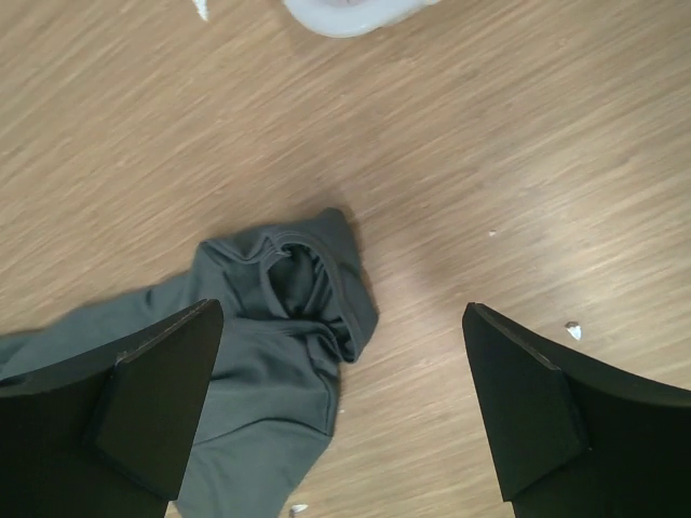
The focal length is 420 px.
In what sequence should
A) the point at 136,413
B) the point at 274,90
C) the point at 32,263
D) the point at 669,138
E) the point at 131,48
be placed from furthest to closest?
the point at 32,263
the point at 131,48
the point at 274,90
the point at 669,138
the point at 136,413

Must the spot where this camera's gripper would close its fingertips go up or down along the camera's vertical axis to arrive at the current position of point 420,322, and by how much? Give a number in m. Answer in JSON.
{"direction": "down", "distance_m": 0.031}

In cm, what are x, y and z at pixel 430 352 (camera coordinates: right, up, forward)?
(6.4, -7.2, 32.5)

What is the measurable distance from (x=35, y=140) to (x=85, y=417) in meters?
0.423

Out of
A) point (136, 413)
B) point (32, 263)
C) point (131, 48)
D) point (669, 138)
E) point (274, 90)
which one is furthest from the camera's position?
point (32, 263)

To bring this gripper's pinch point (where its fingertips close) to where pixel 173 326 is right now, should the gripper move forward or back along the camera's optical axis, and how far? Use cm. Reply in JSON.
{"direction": "back", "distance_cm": 3.9}

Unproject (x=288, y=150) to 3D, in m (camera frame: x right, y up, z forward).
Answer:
(-0.046, 0.085, 0.332)

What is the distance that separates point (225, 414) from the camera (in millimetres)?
365

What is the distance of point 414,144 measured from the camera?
1.014 ft

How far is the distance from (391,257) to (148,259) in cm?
21.7

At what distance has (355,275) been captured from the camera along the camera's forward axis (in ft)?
1.035

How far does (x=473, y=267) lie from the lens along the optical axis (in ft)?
1.017

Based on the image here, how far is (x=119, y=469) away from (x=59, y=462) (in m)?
0.019

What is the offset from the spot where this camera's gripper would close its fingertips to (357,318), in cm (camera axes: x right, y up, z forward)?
(1.1, -2.6, 15.7)

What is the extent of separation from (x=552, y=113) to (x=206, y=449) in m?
0.395

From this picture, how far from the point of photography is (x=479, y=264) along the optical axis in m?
0.308

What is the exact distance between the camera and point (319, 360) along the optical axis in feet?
1.048

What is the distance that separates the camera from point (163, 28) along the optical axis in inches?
13.58

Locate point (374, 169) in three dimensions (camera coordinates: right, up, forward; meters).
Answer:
(0.020, 0.067, 0.318)

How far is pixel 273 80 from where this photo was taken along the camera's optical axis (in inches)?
12.92

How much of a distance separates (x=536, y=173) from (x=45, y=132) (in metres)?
0.423

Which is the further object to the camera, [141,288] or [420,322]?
[141,288]

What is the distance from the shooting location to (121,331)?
388mm

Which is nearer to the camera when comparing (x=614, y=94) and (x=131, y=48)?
(x=614, y=94)

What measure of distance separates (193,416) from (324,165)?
23.7 centimetres

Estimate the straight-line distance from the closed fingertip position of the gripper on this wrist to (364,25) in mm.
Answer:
147
